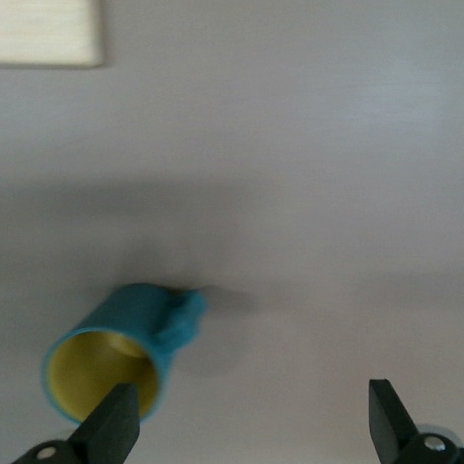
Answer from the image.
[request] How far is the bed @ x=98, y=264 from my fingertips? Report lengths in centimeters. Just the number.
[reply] Not in this picture
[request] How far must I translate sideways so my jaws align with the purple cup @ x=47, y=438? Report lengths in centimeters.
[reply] No purple cup in view
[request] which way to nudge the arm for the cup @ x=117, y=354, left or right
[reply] left
